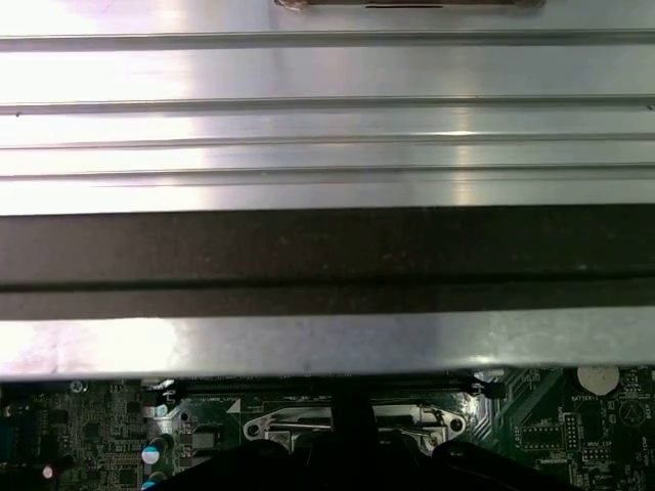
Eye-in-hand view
(1) depth of the table slats seen at x=328, y=134 relative to the cpu cover seen at x=297, y=421, how much more
Give it in mm.
Solution: 37
(2) depth of the point at x=231, y=118 relative to the point at x=520, y=386, how much more
Give it in mm.
Solution: 34
(3) depth of the point at x=572, y=140 relative to the point at x=390, y=387, how much more
Give it in mm.
Solution: 37
